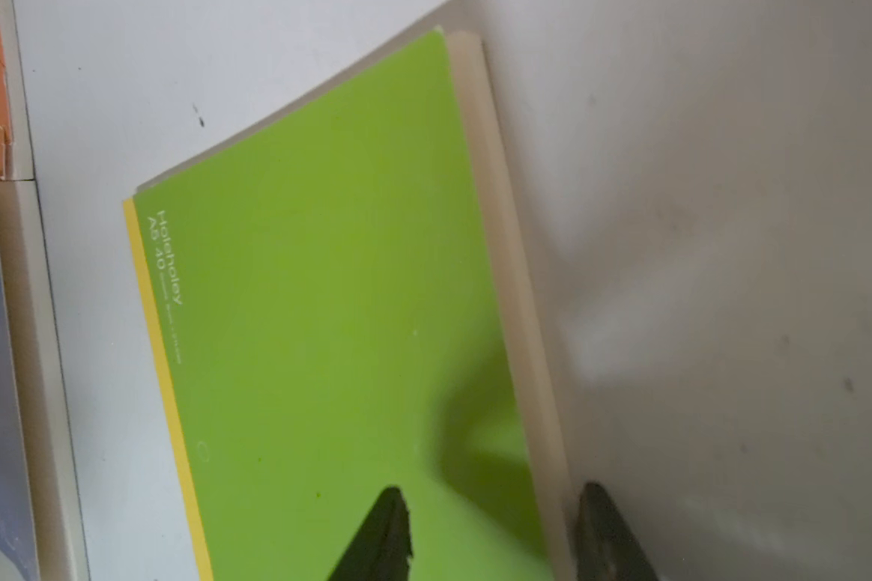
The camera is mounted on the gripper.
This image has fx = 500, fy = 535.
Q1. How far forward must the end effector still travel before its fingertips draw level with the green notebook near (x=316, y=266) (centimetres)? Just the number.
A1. 3.7

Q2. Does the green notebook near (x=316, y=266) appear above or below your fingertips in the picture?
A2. above

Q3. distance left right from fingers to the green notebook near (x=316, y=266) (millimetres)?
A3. left: 38

